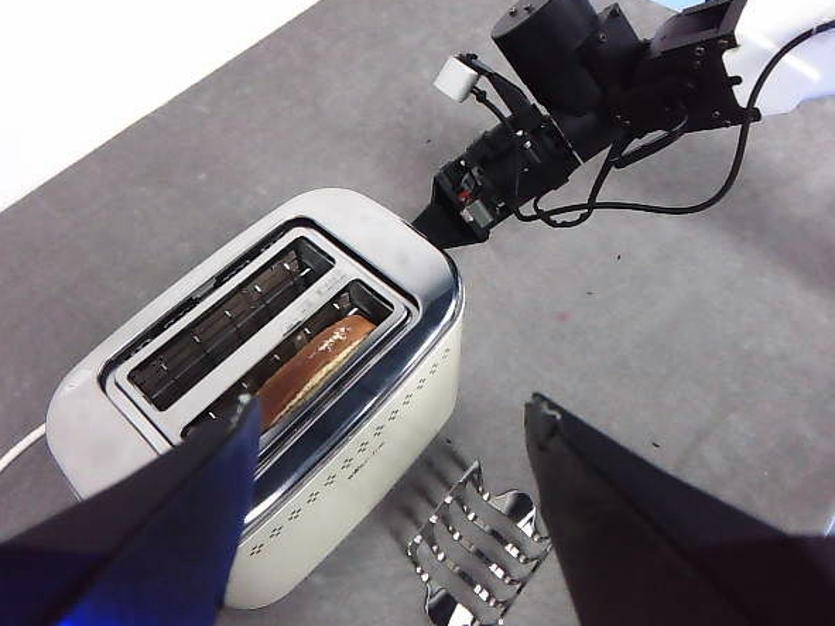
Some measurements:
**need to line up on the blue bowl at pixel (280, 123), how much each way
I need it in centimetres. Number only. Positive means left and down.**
No blue bowl in this image

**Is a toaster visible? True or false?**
True

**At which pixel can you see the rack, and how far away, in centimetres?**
(476, 548), 48.7 centimeters

